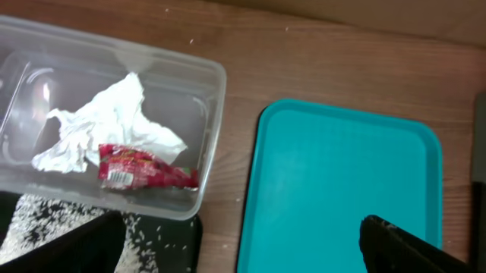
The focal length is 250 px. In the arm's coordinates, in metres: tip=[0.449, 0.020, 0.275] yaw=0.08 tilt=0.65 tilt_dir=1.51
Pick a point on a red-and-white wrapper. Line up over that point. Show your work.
Red-and-white wrapper: at (145, 168)
Spot straight below the gripper: (222, 194)
Offset right in the image ≈ -0.106 m
Offset up in the image ≈ 0.035 m
Image right, in the arm's axes = (cos(yaw), sin(yaw)) = (cos(0.08), sin(0.08)) = (0.997, 0.080)
Image up, in the arm's axes = (-sin(yaw), cos(yaw)) = (-0.080, 0.997)
Move = offset right × image right + offset up × image up = -0.106 × (0.997, 0.080) + 0.035 × (-0.080, 0.997) = (-0.108, 0.026) m
New position = tip + move = (0.449, 0.020) + (-0.108, 0.026) = (0.341, 0.046) m
Length of the move = √((-0.108)² + 0.026²) = 0.111 m
Lined up before the move (within 0.02 m)? 0.111 ≥ 0.02, so no
